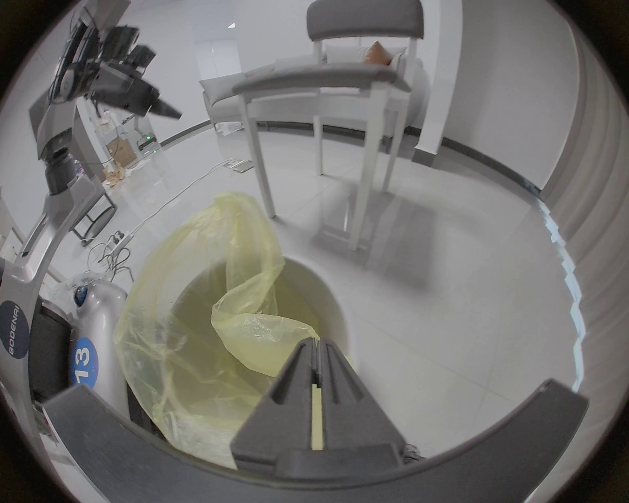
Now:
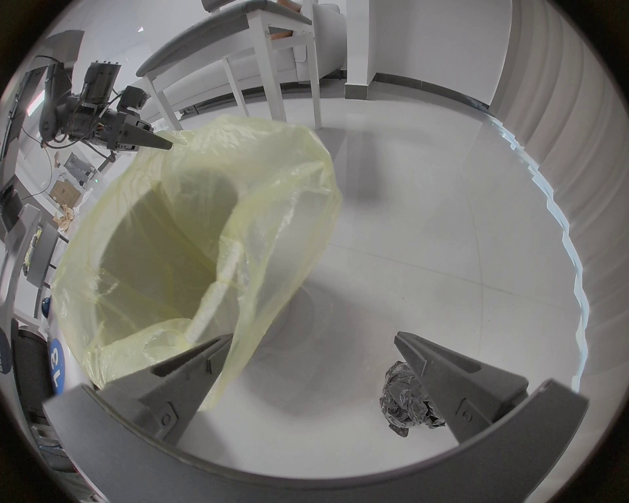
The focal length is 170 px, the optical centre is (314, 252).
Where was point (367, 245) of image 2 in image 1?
[403, 334]
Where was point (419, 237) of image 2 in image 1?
[448, 336]
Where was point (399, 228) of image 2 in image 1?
[434, 324]
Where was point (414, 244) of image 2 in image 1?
[442, 342]
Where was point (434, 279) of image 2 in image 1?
[449, 377]
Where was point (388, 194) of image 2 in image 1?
[433, 285]
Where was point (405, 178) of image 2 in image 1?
[452, 272]
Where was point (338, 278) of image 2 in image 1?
[372, 358]
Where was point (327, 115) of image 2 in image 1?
[392, 177]
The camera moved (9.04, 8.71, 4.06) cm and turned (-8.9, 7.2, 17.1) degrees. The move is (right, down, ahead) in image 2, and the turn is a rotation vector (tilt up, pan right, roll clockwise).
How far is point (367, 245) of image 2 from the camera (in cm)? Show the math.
In image 1: (403, 334)
Lens distortion: too large to triangulate
Depth by eye ~ 35.5 cm
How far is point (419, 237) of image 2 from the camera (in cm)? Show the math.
In image 1: (448, 336)
Lens distortion: too large to triangulate
Depth by eye ~ 35.1 cm
